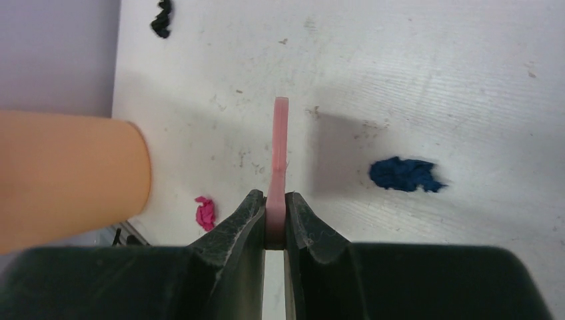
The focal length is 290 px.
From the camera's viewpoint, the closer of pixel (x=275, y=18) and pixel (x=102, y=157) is pixel (x=275, y=18).
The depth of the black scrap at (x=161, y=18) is 47.6 cm.
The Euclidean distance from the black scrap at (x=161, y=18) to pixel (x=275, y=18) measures 23.9 cm.
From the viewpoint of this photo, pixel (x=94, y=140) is 49.0 cm away.
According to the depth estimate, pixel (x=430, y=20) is 24.6 cm from the camera.
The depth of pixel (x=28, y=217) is 40.8 cm.
